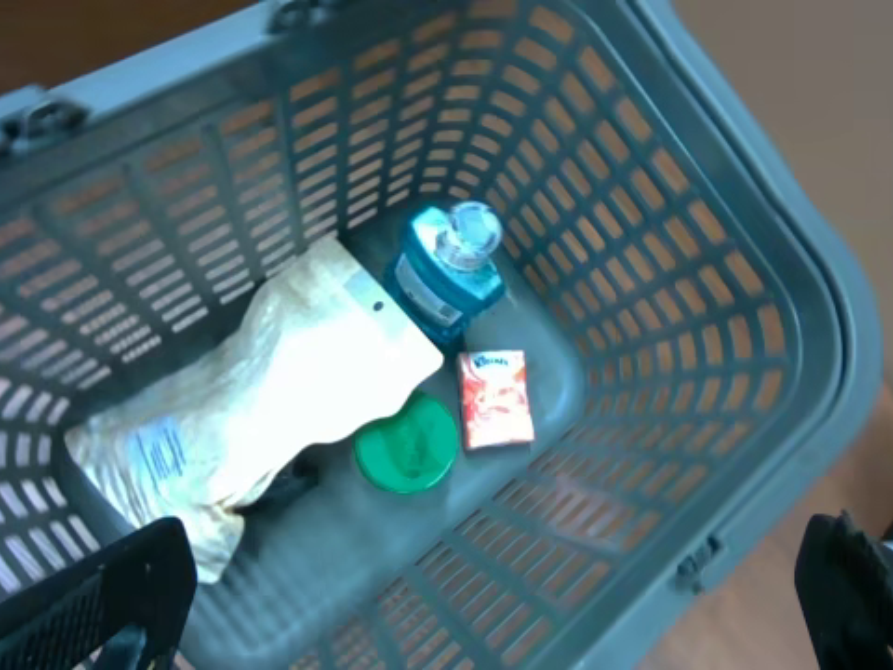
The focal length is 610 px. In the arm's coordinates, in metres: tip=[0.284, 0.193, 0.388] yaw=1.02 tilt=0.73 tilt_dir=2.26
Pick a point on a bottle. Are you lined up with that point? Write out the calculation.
Bottle: pixel (445, 285)
Spot straight below the gripper: (354, 488)
Error right in the picture ≈ 0.042 m
Error up in the picture ≈ 0.126 m
Picture right, in the arm's axes = (cos(yaw), sin(yaw)) = (cos(1.02), sin(1.02)) = (0.523, 0.852)
Picture up, in the arm's axes = (-sin(yaw), cos(yaw)) = (-0.852, 0.523)
Move = error right · picture right + error up · picture up = 0.042 · (0.523, 0.852) + 0.126 · (-0.852, 0.523) = (-0.085, 0.102) m
Target = tip + move = (0.284, 0.193) + (-0.085, 0.102) = (0.199, 0.295) m
Length of the move = √((-0.085)² + 0.102²) = 0.133 m
Lined up (within 0.02 m)? 0.133 ≥ 0.02, so no
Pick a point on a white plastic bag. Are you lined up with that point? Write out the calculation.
White plastic bag: pixel (317, 371)
Spot straight below the gripper: (354, 488)
Error right in the picture ≈ -0.032 m
Error up in the picture ≈ 0.073 m
Picture right, in the arm's axes = (cos(yaw), sin(yaw)) = (cos(1.02), sin(1.02)) = (0.523, 0.852)
Picture up, in the arm's axes = (-sin(yaw), cos(yaw)) = (-0.852, 0.523)
Move = error right · picture right + error up · picture up = -0.032 · (0.523, 0.852) + 0.073 · (-0.852, 0.523) = (-0.079, 0.011) m
Target = tip + move = (0.284, 0.193) + (-0.079, 0.011) = (0.205, 0.204) m
Length of the move = √((-0.079)² + 0.011²) = 0.080 m
Lined up (within 0.02 m)? 0.080 ≥ 0.02, so no
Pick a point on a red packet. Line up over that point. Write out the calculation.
Red packet: pixel (499, 425)
Spot straight below the gripper: (354, 488)
Error right in the picture ≈ 0.104 m
Error up in the picture ≈ 0.047 m
Picture right, in the arm's axes = (cos(yaw), sin(yaw)) = (cos(1.02), sin(1.02)) = (0.523, 0.852)
Picture up, in the arm's axes = (-sin(yaw), cos(yaw)) = (-0.852, 0.523)
Move = error right · picture right + error up · picture up = 0.104 · (0.523, 0.852) + 0.047 · (-0.852, 0.523) = (0.014, 0.113) m
Target = tip + move = (0.284, 0.193) + (0.014, 0.113) = (0.298, 0.306) m
Length of the move = √(0.014² + 0.113²) = 0.114 m
Already lined up (within 0.02 m)? 0.114 ≥ 0.02, so no
